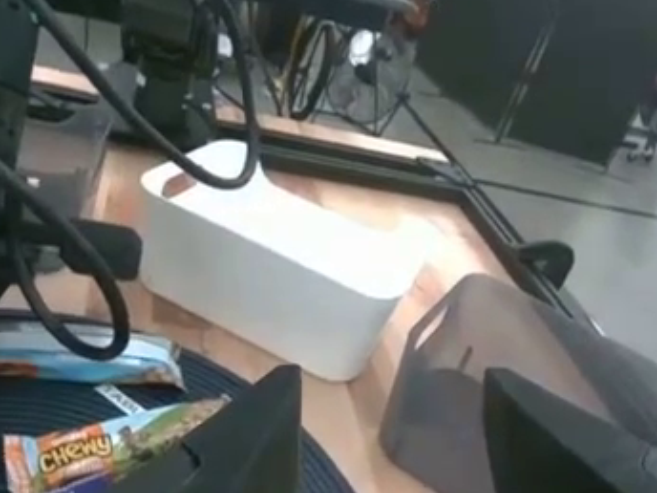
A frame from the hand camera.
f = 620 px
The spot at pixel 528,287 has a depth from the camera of 620 mm.
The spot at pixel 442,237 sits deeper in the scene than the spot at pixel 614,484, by 610 mm.
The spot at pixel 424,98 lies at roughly 4189 mm from the camera.
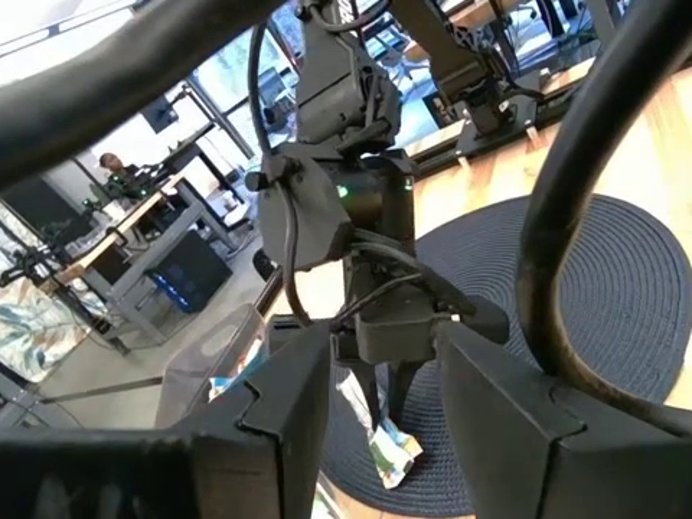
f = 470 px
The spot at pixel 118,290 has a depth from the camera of 3234 mm.
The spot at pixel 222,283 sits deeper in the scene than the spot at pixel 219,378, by 2945 mm.
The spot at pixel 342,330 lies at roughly 354 mm from the camera.
